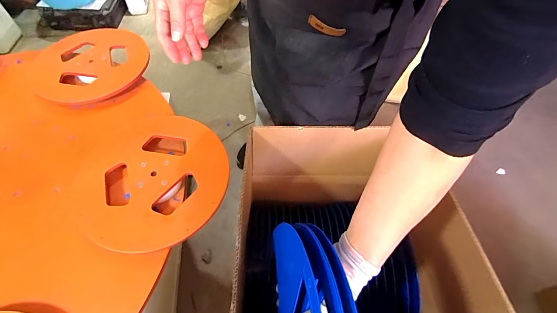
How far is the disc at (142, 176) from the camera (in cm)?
54.2
